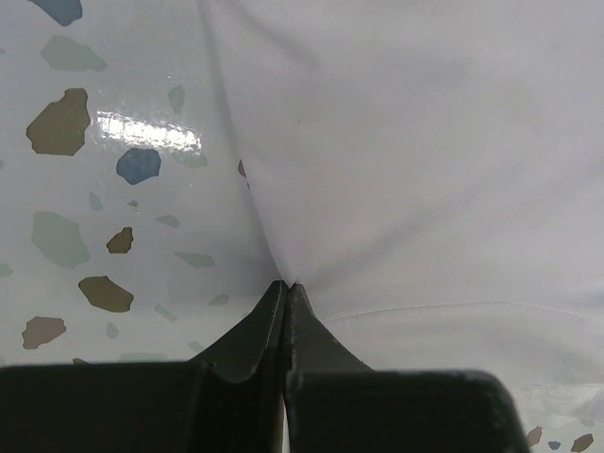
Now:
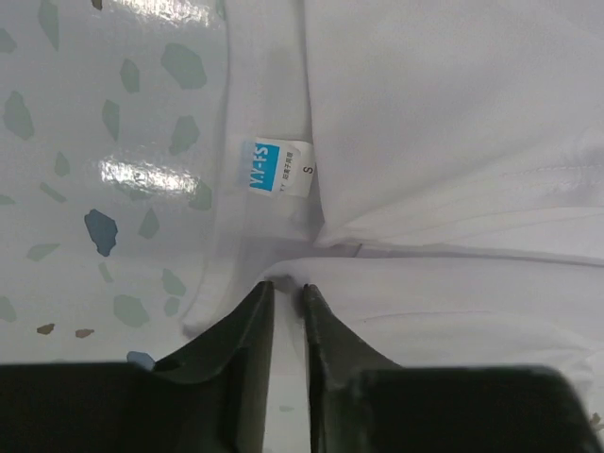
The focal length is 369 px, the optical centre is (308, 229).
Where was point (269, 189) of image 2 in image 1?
out of view
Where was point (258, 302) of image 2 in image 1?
on the gripper
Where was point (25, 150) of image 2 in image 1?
out of view
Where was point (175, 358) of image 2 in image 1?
on the gripper
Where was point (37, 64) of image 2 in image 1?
out of view
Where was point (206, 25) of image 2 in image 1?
out of view
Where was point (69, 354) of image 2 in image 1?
out of view
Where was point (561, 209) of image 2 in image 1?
out of view
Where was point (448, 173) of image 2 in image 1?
out of view
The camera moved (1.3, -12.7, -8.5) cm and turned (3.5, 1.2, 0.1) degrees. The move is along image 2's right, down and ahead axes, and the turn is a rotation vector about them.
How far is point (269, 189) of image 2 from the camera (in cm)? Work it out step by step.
In image 1: out of view, so can't triangulate
Depth ≈ 16.1 cm
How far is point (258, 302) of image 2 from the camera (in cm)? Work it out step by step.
In image 1: it moves with the camera, so can't triangulate
Depth ≈ 11.6 cm
